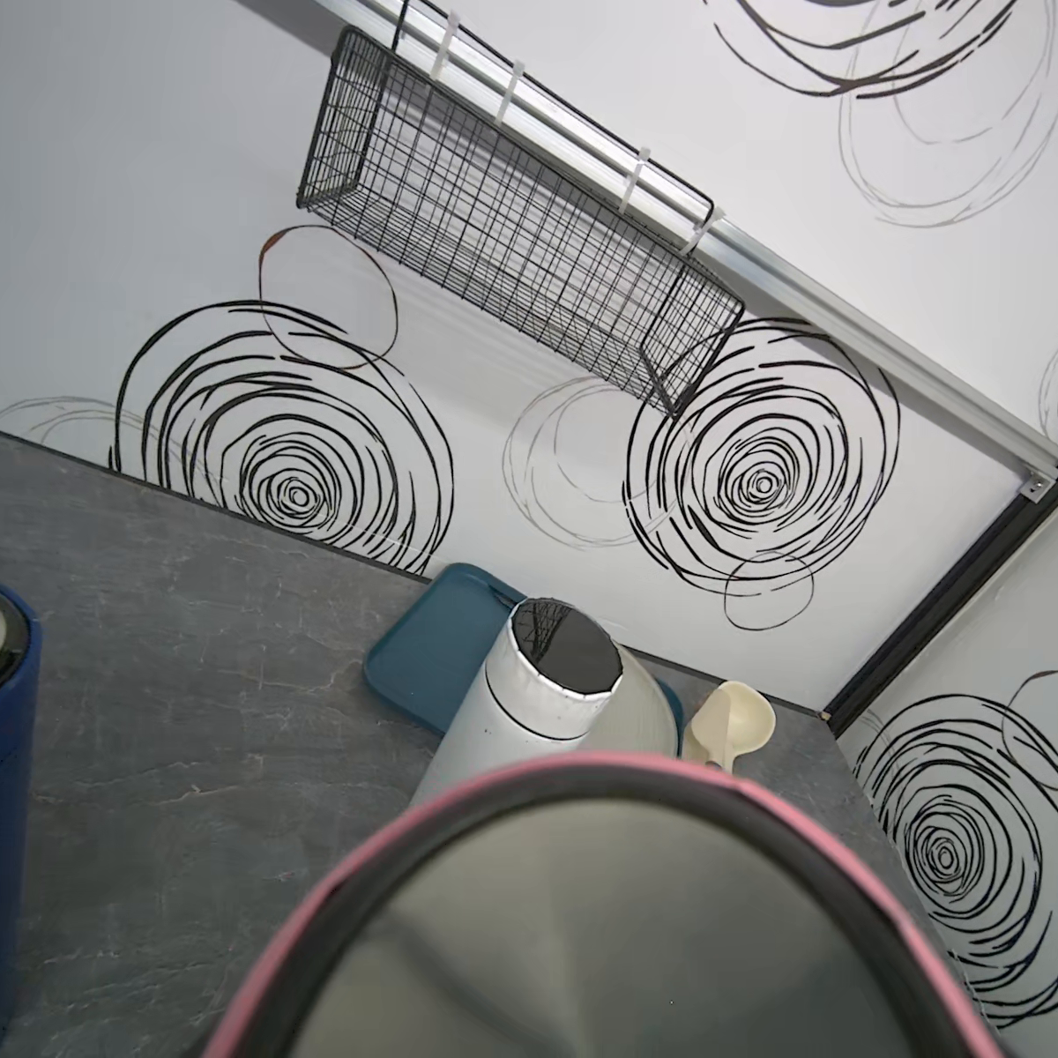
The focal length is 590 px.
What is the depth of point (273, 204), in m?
0.496
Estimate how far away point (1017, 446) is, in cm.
65.7
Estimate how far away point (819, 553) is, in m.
0.738
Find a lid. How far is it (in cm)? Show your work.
Location: (562, 641)
Endpoints: (512, 613), (618, 678)
Apparent span = √((618 - 512)² + (678 - 613)²) = 124 px
True span ≈ 6.0 cm
Distance from the camera = focal length × true span / apparent span = 590 × 6.0 / 124 = 28.5 cm
